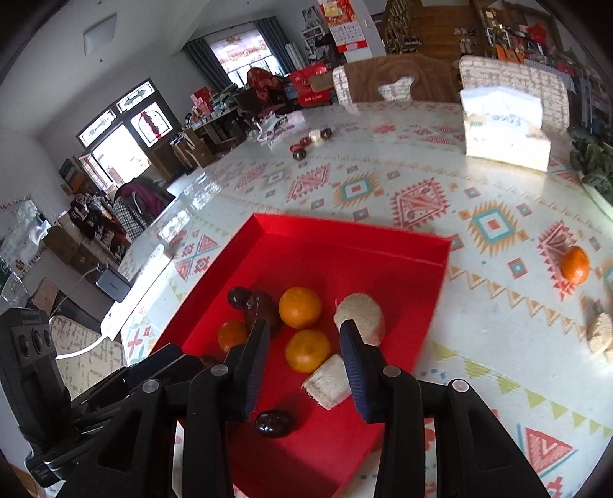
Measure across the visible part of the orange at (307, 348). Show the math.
True size ≈ 3.4 cm
Endpoints: (289, 366), (324, 334)
Size in pixels = √((324 - 289)² + (366 - 334)²) = 47 px
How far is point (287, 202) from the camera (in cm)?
34.6
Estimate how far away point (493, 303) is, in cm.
14.1
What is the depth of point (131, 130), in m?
3.403
